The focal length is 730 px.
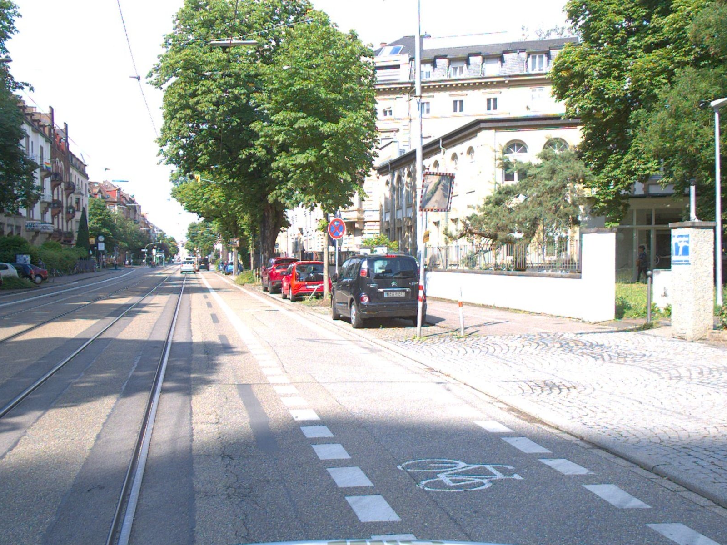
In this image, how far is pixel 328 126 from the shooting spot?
80.2 feet

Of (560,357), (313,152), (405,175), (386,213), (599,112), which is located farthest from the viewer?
(386,213)

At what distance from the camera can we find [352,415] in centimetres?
758

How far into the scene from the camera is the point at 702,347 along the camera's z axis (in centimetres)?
1260

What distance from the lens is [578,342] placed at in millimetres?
13672

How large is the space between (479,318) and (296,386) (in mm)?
10539

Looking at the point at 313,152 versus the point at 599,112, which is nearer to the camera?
the point at 313,152

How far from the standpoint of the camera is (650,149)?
2270 cm

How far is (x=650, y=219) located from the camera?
1332 inches

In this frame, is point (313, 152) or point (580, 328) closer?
point (580, 328)

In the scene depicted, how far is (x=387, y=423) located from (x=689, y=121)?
60.5 feet

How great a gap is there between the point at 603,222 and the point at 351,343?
23079 millimetres

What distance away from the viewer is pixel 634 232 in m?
34.1

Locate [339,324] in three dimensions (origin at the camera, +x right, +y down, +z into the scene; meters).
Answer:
(-0.62, 1.27, 18.60)

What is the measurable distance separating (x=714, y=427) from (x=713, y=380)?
8.66 ft

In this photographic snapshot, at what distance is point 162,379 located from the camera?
31.2ft

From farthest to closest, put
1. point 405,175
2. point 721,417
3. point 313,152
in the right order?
1. point 405,175
2. point 313,152
3. point 721,417

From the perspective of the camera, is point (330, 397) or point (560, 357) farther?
point (560, 357)

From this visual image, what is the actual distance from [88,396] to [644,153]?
827 inches

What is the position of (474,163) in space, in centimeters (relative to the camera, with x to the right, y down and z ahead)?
(587, -549, 3889)

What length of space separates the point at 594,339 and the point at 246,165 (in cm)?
3030

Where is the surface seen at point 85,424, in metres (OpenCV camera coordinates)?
(-2.61, 1.36, 6.84)

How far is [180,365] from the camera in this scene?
433 inches
